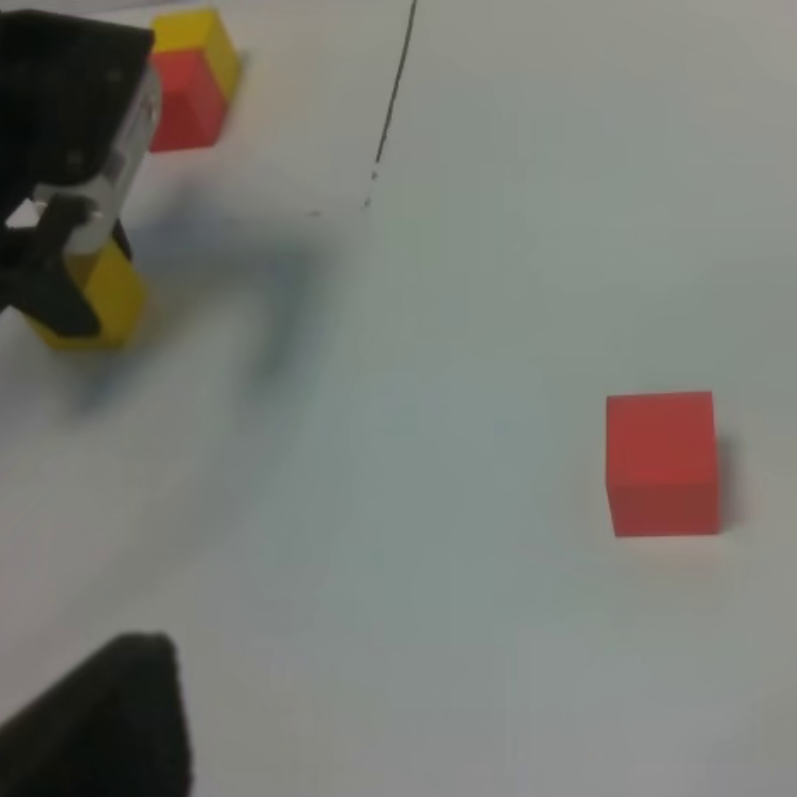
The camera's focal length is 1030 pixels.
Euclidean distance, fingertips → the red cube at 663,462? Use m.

Approx. 0.259 m

